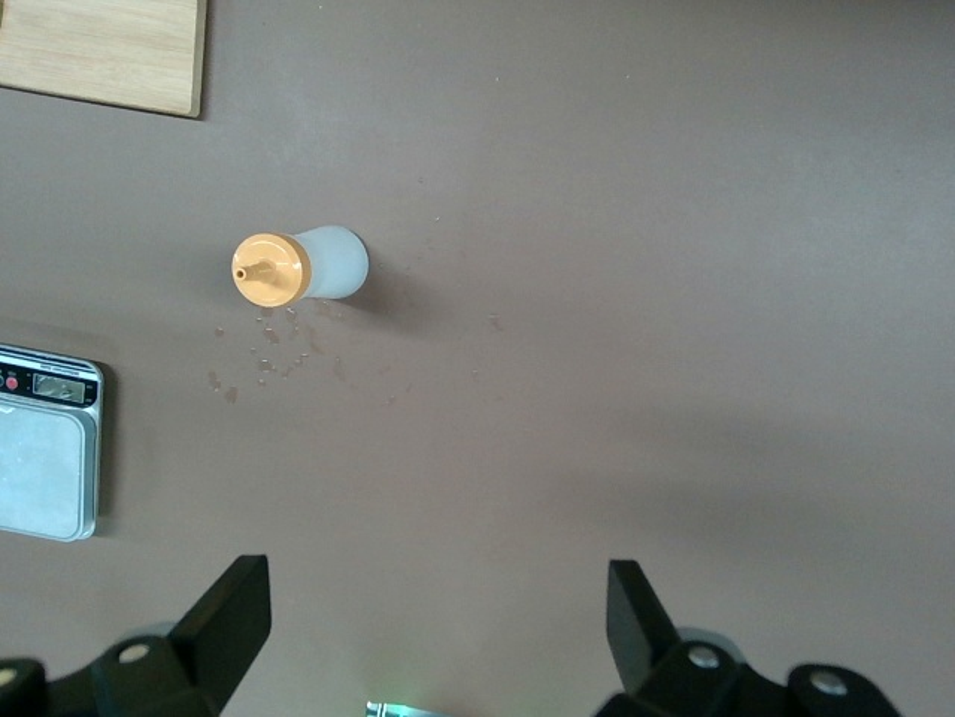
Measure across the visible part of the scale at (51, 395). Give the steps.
Physical size: about 19.8 cm
Opposite edges: (51, 354), (51, 538)
Size in the image = 538 - 354 = 184 px
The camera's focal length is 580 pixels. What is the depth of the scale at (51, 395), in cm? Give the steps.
Depth = focal length * physical size / size in the image = 580 * 19.8 / 184 = 62.4 cm
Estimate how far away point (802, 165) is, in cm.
52.7
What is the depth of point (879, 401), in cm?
56.4
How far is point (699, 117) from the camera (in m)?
0.524
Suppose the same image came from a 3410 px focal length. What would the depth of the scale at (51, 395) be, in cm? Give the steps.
Depth = focal length * physical size / size in the image = 3410 * 19.8 / 184 = 366.9 cm
